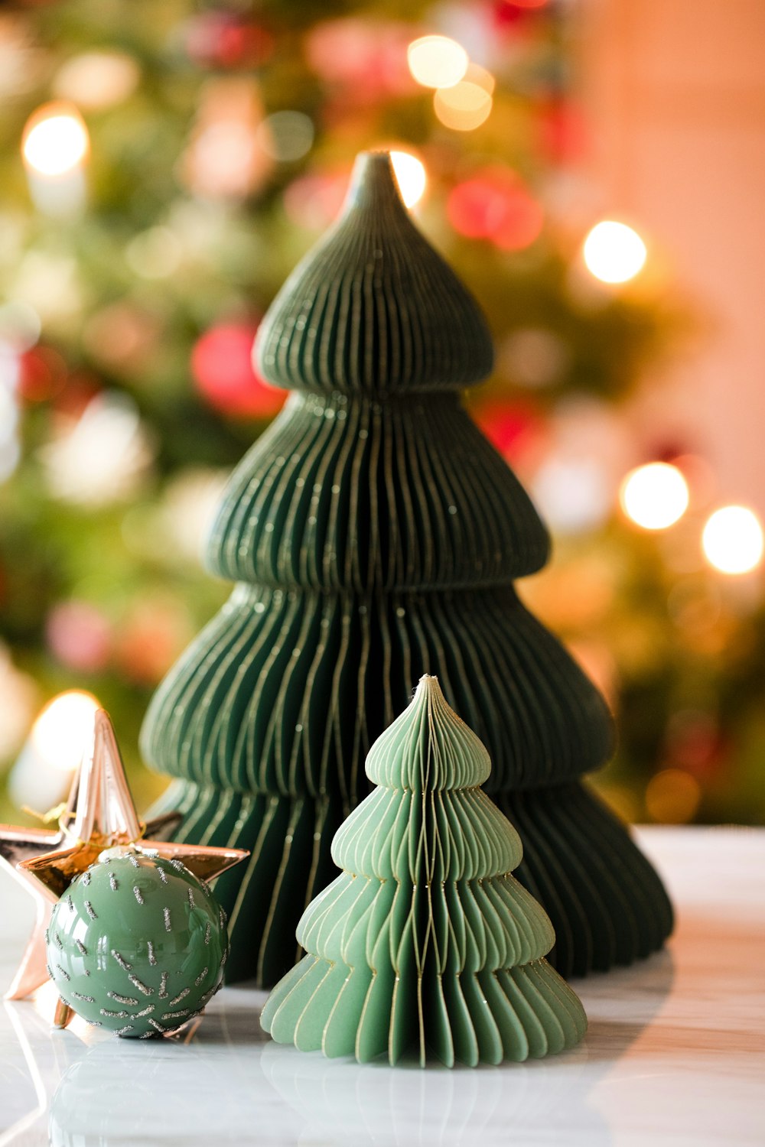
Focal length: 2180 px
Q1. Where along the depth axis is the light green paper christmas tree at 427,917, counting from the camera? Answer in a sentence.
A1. The distance between the lens and the light green paper christmas tree at 427,917 is 71.0 centimetres.

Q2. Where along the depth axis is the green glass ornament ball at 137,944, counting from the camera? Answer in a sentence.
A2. The distance between the lens and the green glass ornament ball at 137,944 is 70.8 centimetres.

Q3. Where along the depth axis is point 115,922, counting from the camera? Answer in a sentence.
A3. The distance between the lens and point 115,922 is 70.9 centimetres.

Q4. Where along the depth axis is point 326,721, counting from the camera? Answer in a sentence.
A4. The distance between the lens and point 326,721 is 78.4 centimetres.

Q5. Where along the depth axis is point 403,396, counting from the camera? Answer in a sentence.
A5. The distance between the lens and point 403,396 is 80.4 centimetres.

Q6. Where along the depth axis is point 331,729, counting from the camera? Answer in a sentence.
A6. The distance between the lens and point 331,729 is 78.2 centimetres.

